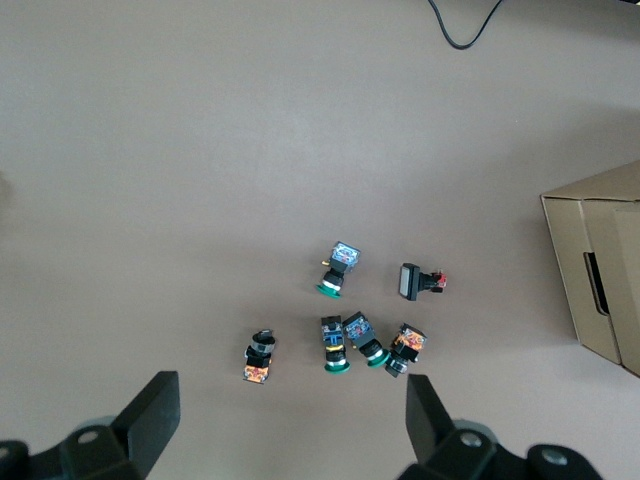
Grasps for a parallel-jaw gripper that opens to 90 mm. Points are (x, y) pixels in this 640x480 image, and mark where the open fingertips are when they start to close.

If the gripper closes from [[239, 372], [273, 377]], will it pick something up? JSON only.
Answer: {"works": true}

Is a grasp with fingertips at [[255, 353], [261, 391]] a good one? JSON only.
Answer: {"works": false, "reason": "finger_hits_object"}

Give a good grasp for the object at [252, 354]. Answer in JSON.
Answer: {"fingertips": [[241, 349], [277, 357]]}

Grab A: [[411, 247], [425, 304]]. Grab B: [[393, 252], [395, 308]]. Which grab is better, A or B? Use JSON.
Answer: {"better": "A", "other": "slips"}

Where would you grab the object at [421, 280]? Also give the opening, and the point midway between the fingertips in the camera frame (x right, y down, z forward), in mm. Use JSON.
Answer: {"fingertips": [[414, 251], [414, 307]], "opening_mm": 84, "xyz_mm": [136, 56, 570]}

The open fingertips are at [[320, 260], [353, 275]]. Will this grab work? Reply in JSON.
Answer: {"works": true}

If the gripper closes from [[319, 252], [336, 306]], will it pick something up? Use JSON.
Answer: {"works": true}

